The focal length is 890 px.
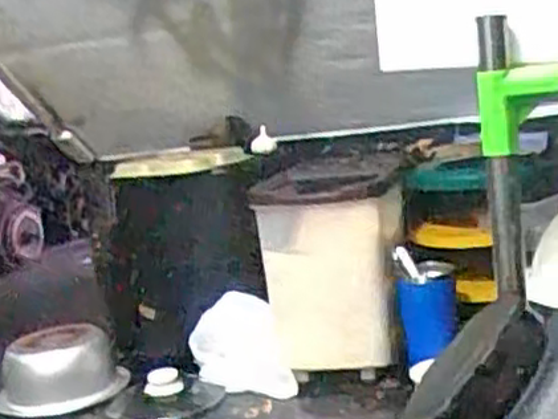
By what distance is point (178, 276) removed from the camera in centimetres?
153.6

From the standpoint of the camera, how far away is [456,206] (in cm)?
145.4

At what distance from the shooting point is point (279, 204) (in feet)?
4.57

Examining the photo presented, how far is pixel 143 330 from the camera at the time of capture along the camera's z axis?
5.090 feet

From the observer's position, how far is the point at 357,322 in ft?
4.51

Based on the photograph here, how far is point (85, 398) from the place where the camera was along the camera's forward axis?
1.47 metres

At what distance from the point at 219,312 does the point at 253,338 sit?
3.27 inches

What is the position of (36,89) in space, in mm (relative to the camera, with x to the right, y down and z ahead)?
(-496, -246, 1833)

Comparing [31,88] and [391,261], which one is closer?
[391,261]

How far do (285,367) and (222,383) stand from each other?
0.409 feet

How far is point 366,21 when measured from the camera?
1379mm

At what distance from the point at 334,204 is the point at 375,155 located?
0.34m

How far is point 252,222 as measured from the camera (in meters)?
1.42

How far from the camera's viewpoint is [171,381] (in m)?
1.44

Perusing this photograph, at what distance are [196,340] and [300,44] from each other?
1.720 feet

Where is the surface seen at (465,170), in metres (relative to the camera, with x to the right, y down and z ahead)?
(0.298, -0.062, 1.410)

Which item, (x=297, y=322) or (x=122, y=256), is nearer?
(x=297, y=322)

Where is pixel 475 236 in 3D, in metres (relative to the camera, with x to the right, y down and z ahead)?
(0.321, 0.045, 1.450)

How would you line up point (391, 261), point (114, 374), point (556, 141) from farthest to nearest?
point (556, 141)
point (114, 374)
point (391, 261)

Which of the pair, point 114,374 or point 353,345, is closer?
point 353,345

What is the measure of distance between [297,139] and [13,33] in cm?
55.3

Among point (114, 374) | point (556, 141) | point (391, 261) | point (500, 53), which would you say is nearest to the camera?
point (500, 53)

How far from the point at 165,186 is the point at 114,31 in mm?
279
